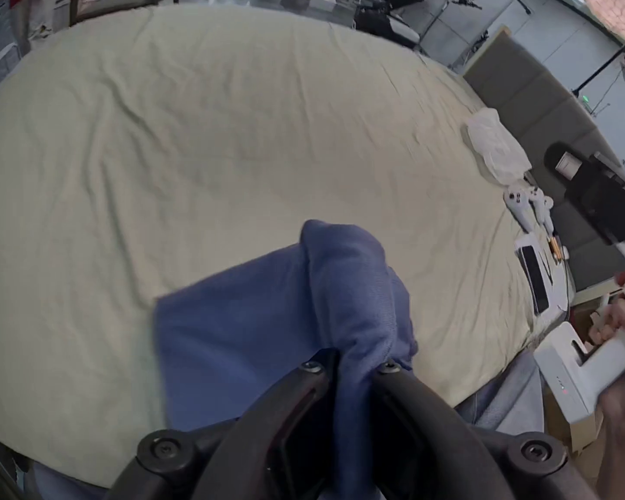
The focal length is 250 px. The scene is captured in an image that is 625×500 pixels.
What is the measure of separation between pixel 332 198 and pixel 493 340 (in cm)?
33.6

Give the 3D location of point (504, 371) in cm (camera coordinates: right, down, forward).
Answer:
(31.2, 21.2, 29.4)

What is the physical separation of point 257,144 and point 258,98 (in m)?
0.111

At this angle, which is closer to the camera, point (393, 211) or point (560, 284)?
point (393, 211)

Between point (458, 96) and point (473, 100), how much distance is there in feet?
0.452

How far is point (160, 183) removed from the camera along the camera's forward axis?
25.3 centimetres

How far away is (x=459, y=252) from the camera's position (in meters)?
0.353

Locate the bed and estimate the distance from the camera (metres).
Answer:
(206, 126), 0.303 metres

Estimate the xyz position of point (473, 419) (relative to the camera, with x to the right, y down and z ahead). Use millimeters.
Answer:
(246, 282, 277)

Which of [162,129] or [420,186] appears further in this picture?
[420,186]

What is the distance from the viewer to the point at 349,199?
12.81 inches

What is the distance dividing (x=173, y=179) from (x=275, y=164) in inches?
5.13

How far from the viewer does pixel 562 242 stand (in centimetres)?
54.1

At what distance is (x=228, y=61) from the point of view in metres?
0.377

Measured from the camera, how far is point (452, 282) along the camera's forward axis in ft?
1.060

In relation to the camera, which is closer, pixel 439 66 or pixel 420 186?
pixel 420 186

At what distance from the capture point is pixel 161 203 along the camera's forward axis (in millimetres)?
246

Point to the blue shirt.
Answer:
[262, 318]

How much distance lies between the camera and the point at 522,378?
0.278m
